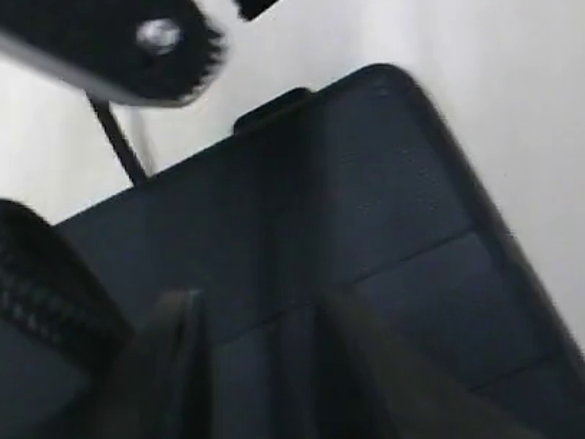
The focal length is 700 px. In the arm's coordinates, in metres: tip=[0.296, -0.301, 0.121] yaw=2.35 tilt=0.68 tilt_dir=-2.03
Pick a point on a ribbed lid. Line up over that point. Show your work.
Ribbed lid: at (399, 201)
Spot straight below the gripper: (358, 379)
Gap right in the picture ~ 0.021 m
Gap up in the picture ~ 0.051 m
Picture right, in the arm's axes = (cos(yaw), sin(yaw)) = (cos(2.35), sin(2.35)) = (-0.703, 0.711)
Picture up, in the arm's axes = (-sin(yaw), cos(yaw)) = (-0.711, -0.703)
Move = gap right * picture right + gap up * picture up = 0.021 * (-0.703, 0.711) + 0.051 * (-0.711, -0.703) = (-0.051, -0.021) m
Target = tip + move = (0.296, -0.301) + (-0.051, -0.021) = (0.245, -0.322) m
Length of the move = sqrt((-0.051)**2 + (-0.021)**2) = 0.055 m
Lined up before the move (within 0.02 m)? 0.055 >= 0.02, so no
